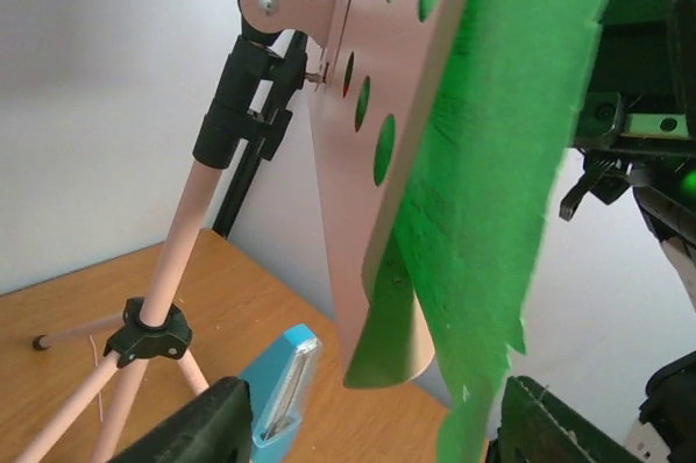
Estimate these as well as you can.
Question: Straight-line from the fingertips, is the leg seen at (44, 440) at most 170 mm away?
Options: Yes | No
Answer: No

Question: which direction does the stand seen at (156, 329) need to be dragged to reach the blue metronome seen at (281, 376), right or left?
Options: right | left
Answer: right

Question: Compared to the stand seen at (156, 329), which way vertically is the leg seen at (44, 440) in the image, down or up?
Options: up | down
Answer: down

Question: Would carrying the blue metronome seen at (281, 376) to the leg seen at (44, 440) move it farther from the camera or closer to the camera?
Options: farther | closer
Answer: closer

